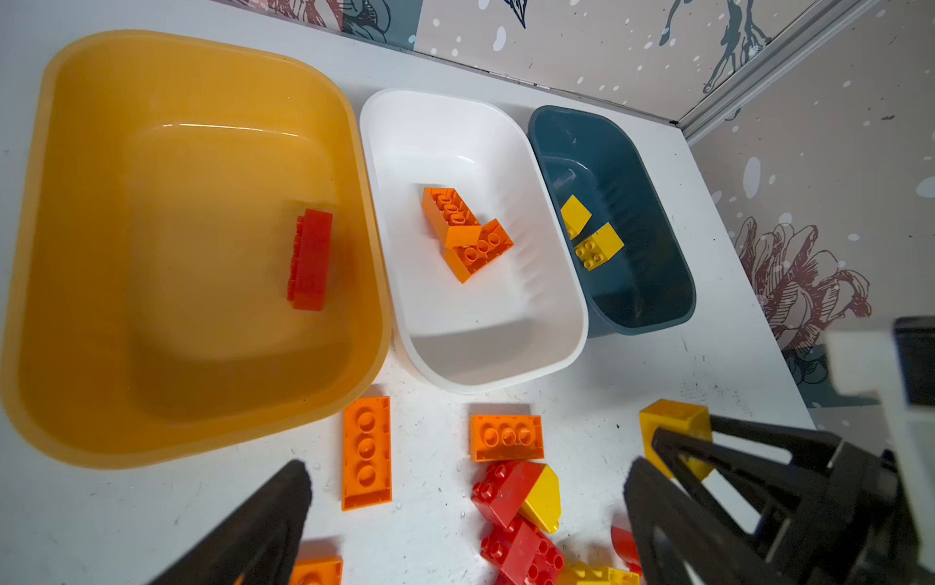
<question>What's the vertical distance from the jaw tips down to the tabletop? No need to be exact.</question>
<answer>about 17 cm</answer>
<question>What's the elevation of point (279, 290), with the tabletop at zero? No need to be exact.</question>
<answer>about 0 cm</answer>
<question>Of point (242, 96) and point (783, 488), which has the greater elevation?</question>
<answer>point (783, 488)</answer>
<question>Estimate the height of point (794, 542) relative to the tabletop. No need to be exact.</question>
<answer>about 16 cm</answer>
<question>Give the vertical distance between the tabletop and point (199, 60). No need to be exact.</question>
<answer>about 6 cm</answer>
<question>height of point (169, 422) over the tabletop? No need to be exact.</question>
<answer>about 0 cm</answer>
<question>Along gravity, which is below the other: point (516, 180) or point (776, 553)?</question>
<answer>point (516, 180)</answer>
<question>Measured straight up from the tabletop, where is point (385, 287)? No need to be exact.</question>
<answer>about 7 cm</answer>
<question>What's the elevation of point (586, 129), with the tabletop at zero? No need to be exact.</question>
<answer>about 5 cm</answer>
